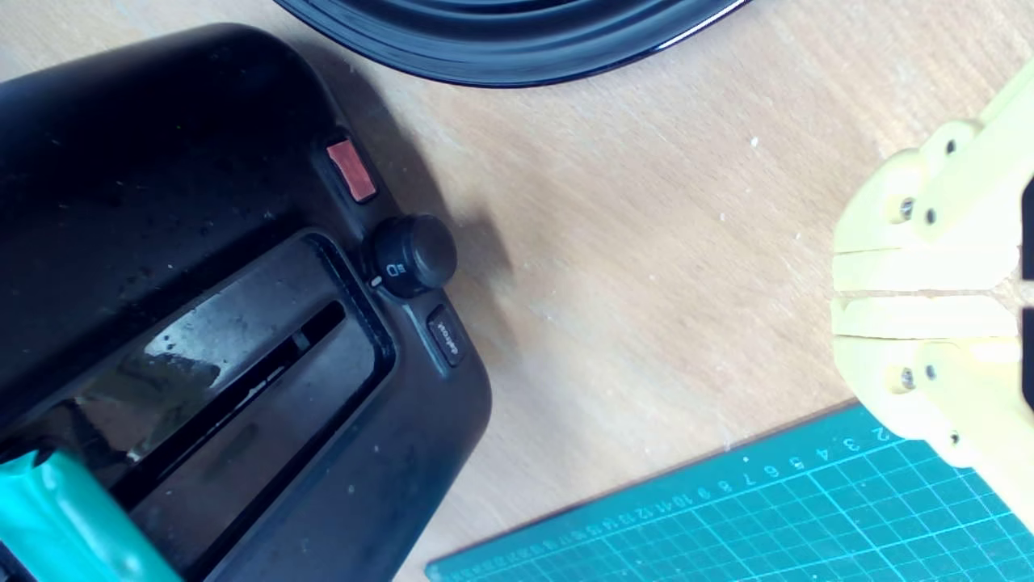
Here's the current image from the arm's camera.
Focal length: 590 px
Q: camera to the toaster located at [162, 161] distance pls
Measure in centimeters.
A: 19.8 centimeters
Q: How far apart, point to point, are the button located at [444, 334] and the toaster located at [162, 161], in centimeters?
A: 13.9 centimeters
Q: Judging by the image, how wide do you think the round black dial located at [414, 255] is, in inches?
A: 1.5 inches
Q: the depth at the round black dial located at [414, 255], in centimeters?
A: 25.6 centimeters
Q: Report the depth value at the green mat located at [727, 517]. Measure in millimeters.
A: 343 millimeters
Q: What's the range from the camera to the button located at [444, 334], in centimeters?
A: 29.0 centimeters
